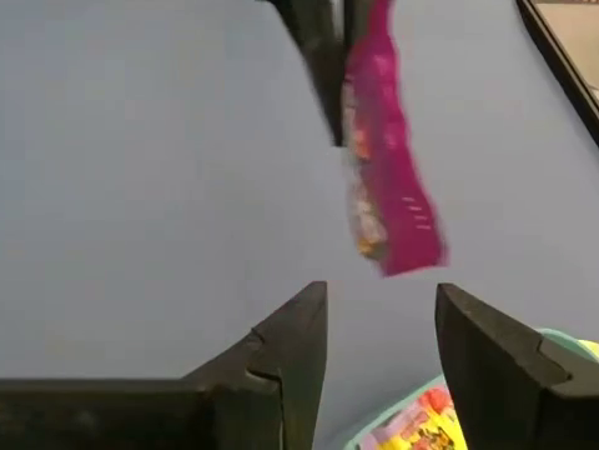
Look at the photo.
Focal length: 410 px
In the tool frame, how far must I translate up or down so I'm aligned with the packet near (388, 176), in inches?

1.0 inches up.

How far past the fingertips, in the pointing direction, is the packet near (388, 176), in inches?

About 1.2 inches.

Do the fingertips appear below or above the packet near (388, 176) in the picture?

Below.

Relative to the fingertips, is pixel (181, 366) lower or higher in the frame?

Lower.

